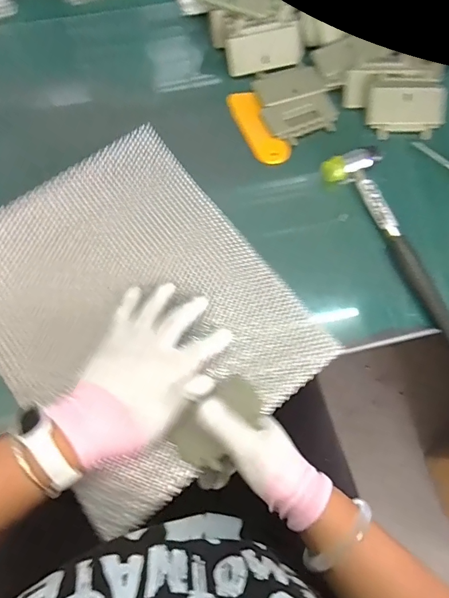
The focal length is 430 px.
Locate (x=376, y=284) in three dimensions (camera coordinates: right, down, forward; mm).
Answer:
(377, -35, 1073)

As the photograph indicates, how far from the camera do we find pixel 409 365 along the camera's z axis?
1104mm

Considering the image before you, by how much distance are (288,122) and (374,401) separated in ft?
2.656

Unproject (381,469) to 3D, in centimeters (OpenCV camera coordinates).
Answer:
(38.6, 42.1, 106.6)

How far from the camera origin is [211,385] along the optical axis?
400mm

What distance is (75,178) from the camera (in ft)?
1.521

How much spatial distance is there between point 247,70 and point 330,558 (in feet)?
1.725

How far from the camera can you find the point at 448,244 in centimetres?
68.5

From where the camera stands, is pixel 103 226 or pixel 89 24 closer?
pixel 103 226

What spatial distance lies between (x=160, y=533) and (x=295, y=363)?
0.187 metres

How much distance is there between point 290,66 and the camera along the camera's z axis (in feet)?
1.753

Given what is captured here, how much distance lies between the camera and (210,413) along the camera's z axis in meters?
0.368

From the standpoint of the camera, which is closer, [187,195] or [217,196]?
[187,195]

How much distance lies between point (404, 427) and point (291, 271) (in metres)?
0.492

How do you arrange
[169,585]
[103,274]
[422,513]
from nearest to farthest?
[169,585] < [103,274] < [422,513]

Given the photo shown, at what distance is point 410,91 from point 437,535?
1032 mm

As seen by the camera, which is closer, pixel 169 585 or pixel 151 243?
pixel 169 585

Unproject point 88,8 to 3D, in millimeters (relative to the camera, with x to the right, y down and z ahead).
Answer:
(-183, -392, 584)

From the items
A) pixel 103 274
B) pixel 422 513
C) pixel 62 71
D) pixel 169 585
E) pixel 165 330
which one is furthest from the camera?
pixel 422 513

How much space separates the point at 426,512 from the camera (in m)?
1.048

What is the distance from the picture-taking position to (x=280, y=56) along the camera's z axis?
53.1cm

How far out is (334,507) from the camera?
364mm

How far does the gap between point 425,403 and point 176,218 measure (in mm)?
879
